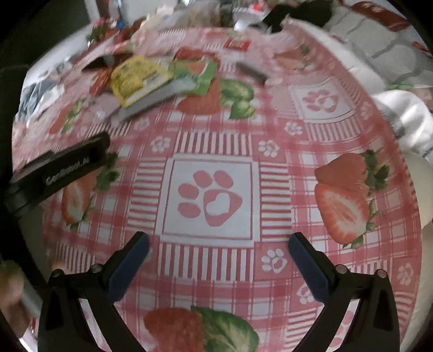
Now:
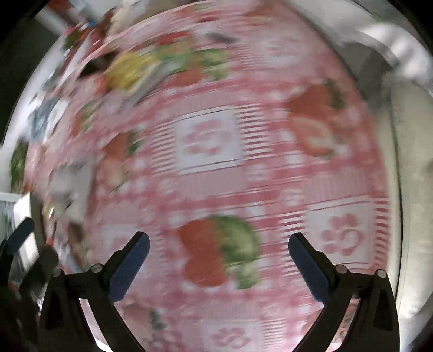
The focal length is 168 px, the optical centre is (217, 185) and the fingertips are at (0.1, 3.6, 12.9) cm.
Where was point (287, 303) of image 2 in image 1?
out of view
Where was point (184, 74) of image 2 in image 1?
[197, 100]
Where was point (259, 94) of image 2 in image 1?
[287, 152]
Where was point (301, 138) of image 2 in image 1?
[328, 219]
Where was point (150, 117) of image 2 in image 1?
[142, 143]
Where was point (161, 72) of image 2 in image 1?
[170, 90]
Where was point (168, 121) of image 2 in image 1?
[163, 156]
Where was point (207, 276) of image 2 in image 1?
out of view
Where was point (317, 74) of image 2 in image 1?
[357, 142]
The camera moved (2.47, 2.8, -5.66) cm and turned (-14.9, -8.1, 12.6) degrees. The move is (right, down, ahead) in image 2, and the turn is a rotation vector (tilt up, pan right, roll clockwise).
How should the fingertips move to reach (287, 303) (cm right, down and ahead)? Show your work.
Same point in image 1: out of view, so can't triangulate
Estimated depth ≈ 14.6 cm
Right of the camera ≈ 8.0 cm
Down from the camera ≈ 13.6 cm
Offset = (right, down, depth) - fingertips = (8.0, 13.6, 14.6) - (0.1, 3.6, 12.9) = (7.9, 10.0, 1.7) cm
Would closing now pinch that exact spot? no
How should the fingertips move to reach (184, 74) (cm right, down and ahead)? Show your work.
Same point in image 1: (197, 100)
Lens distortion: too large to triangulate
Estimated depth ≈ 20.5 cm
Right of the camera ≈ -4.9 cm
Down from the camera ≈ -16.3 cm
Offset = (right, down, depth) - fingertips = (-4.9, -16.3, 20.5) - (0.1, 3.6, 12.9) = (-5.0, -19.9, 7.6) cm
Would closing now pinch that exact spot? no
